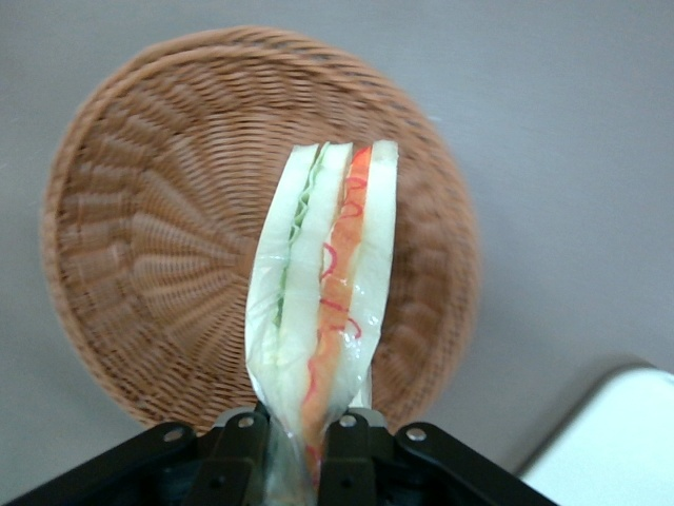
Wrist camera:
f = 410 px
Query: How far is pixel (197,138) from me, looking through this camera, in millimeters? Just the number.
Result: 293
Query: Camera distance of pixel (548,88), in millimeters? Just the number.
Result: 268
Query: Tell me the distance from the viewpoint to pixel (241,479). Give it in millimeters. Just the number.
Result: 87
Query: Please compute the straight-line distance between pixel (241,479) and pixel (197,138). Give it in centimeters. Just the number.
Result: 25.8
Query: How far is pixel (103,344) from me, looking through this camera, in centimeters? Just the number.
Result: 30.4
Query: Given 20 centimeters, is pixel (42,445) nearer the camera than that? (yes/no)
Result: no
